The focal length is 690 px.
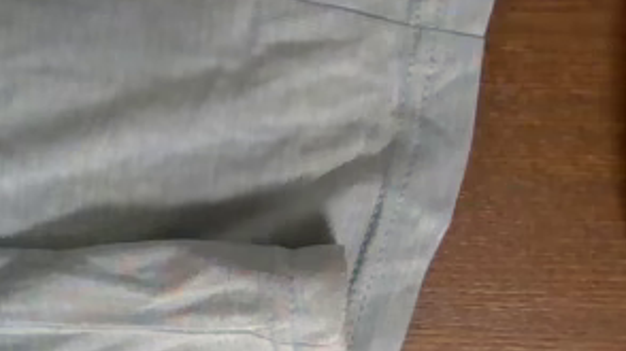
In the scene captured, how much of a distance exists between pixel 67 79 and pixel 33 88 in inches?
0.41

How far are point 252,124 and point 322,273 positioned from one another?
0.158 ft

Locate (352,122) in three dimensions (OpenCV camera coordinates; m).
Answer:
(0.011, -0.016, 0.207)

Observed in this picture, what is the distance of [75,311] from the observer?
0.650 ft

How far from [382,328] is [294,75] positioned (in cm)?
8.0

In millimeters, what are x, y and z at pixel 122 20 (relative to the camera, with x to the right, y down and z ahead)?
(-56, -46, 200)

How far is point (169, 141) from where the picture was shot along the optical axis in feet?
0.664

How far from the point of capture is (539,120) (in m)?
0.213

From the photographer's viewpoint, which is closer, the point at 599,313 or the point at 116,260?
the point at 116,260

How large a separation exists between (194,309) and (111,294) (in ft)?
0.082

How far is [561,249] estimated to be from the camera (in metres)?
0.215

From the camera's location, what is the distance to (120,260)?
197mm

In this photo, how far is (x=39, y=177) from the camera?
0.199 m

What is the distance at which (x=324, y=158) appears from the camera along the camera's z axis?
8.12 inches

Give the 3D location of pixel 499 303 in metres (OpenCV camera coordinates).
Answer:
(0.056, 0.039, 0.214)

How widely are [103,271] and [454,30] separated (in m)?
0.125

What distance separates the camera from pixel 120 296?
198mm

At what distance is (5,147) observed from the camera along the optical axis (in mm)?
198

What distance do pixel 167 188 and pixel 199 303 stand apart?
35 mm
